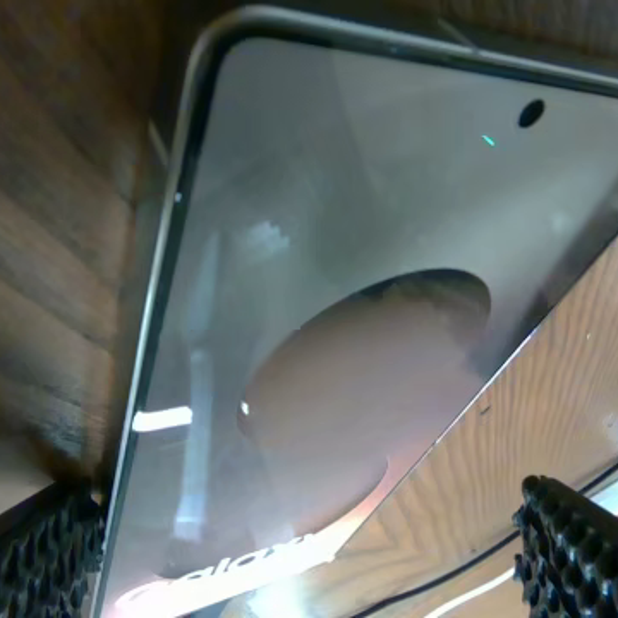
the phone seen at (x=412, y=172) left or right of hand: right
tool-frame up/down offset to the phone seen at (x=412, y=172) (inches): 2.3 up
